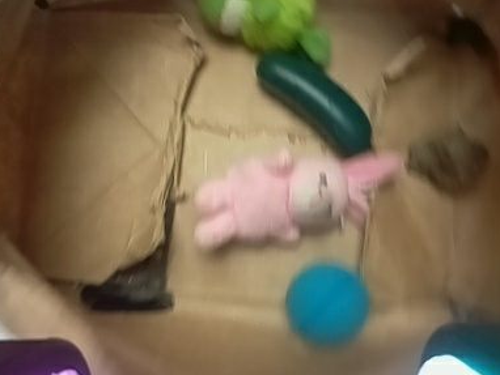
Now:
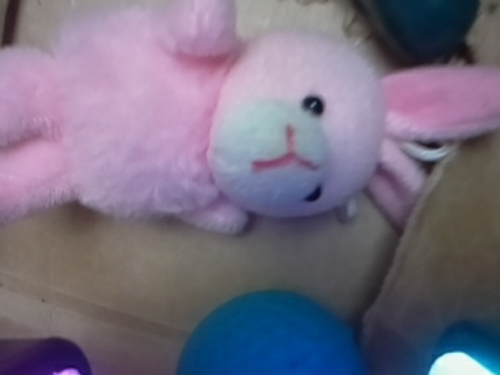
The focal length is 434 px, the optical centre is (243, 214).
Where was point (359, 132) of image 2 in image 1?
[339, 186]
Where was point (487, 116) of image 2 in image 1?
[384, 172]
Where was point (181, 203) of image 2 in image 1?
[279, 227]
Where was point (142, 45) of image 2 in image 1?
[261, 170]
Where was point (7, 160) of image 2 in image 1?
[213, 219]
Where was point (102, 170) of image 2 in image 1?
[252, 216]
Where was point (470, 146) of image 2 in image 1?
[384, 188]
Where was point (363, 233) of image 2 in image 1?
[349, 234]
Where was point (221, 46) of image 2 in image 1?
[289, 166]
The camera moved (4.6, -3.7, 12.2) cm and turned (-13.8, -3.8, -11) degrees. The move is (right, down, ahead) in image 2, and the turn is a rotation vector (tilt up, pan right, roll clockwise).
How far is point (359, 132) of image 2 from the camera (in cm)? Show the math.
In image 1: (339, 186)
Lens distortion: small
Corrected for the turn = (339, 186) rotated by (13.8, 3.8, 11) degrees = (389, 100)
Disparity in y = 100 - 132 = -32 px
Pixels from centre = 100 - 214 = -114 px
Depth = (focal length * move down - pixels from centre * move ahead) / disparity = (434 * (-3.7) - (-114) * 12.2) / (-32) = (-1605.8 - (-1390.8)) / (-32) = -215 / (-32) = 6.7 cm
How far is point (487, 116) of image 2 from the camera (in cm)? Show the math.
In image 1: (384, 172)
Lens distortion: too large to triangulate
Depth: about 8.0 cm
